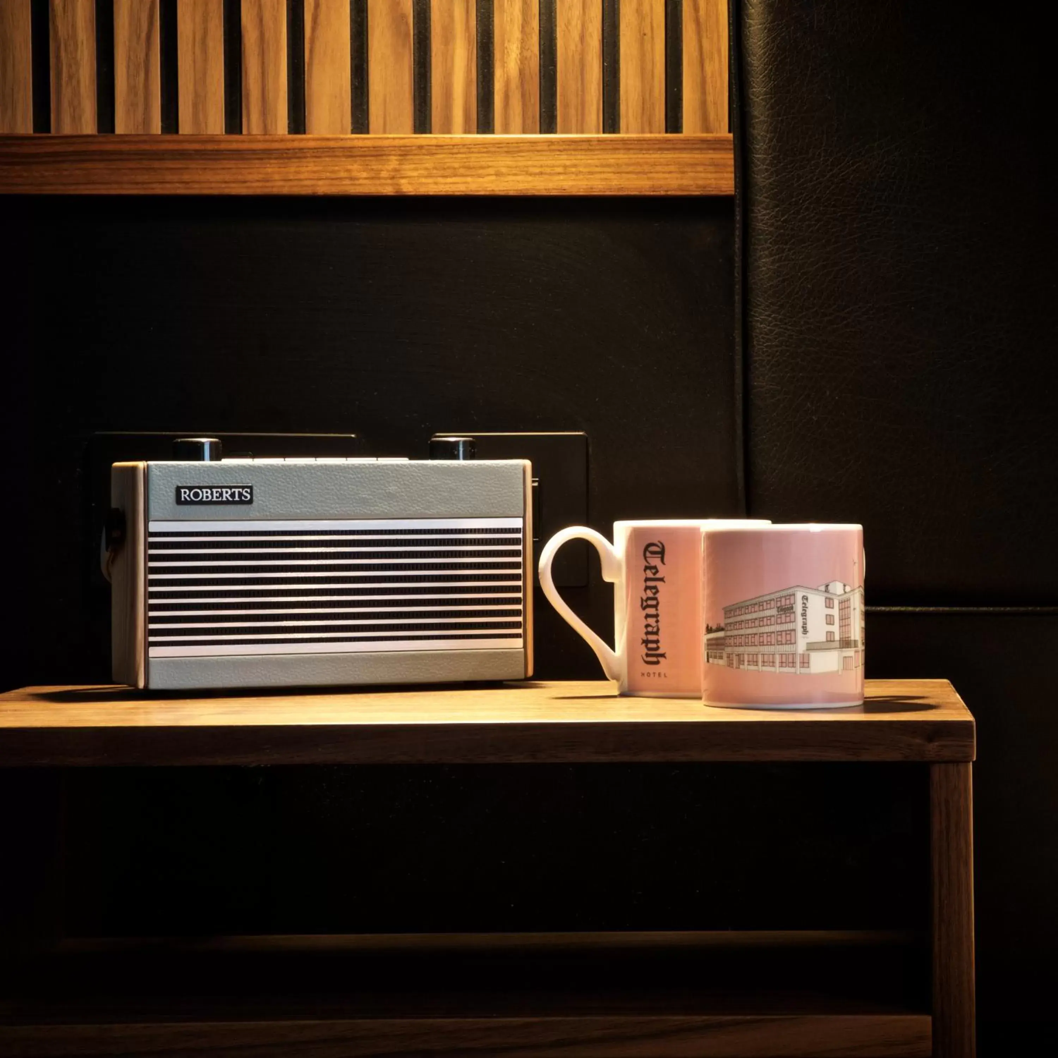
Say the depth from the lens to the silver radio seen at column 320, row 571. From where the picture was taken, the silver radio seen at column 320, row 571 is about 1.003 m away.
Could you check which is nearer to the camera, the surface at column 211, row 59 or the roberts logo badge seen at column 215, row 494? Looking at the surface at column 211, row 59 and the roberts logo badge seen at column 215, row 494, what sits nearer the lens is the roberts logo badge seen at column 215, row 494.
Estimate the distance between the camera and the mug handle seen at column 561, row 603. As far as I can tell, the mug handle seen at column 561, row 603 is 1.016 m from the camera.
